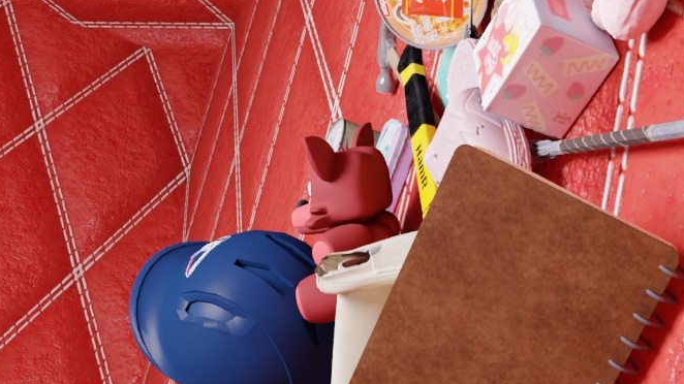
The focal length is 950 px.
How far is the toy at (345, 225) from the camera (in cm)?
102.7
